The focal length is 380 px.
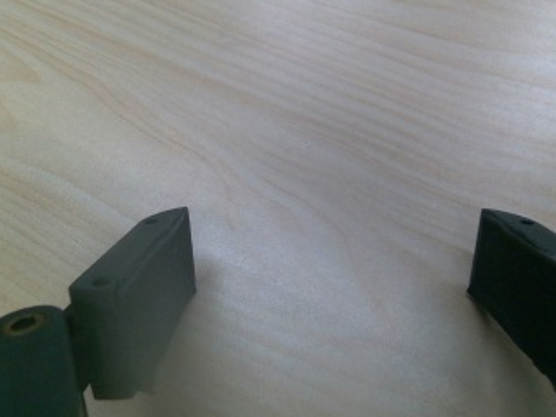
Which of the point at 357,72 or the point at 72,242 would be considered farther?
the point at 357,72

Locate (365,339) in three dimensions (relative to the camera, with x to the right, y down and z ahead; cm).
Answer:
(2.2, 3.3, 9.5)

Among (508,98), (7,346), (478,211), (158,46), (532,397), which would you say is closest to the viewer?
(7,346)

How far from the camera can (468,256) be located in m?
0.104

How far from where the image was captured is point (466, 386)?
0.088 metres

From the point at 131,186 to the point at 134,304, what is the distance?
6.5cm

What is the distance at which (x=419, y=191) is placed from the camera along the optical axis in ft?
0.378

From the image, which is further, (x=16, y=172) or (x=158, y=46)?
(x=158, y=46)

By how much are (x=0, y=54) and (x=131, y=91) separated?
0.197 feet

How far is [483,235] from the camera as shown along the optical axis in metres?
0.081

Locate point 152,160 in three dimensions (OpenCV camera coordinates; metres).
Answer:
(-0.041, -0.016, 0.126)

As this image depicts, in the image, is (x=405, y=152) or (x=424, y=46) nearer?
(x=405, y=152)

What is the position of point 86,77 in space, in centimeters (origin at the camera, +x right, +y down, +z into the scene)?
(-7.3, -5.0, 14.7)

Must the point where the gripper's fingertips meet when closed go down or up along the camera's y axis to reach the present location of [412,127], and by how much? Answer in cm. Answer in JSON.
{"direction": "up", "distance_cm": 3.4}

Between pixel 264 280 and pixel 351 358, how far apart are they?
3.0 centimetres

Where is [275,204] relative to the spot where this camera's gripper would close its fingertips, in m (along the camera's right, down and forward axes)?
(-0.016, -0.007, 0.004)

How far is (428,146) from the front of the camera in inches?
4.86

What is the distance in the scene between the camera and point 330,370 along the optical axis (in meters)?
0.092

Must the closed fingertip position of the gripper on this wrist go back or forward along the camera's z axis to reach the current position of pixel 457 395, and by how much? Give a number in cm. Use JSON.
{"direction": "back", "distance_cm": 2.4}

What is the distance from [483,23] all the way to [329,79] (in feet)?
0.245

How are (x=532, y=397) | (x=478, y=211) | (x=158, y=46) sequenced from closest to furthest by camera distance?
(x=532, y=397)
(x=478, y=211)
(x=158, y=46)

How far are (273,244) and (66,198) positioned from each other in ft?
0.218

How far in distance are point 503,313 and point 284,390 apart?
0.053 metres

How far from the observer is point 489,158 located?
4.72 inches

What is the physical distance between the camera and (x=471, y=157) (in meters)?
0.120

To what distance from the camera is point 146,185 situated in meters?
0.121

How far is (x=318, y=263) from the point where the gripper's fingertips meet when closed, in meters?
0.012
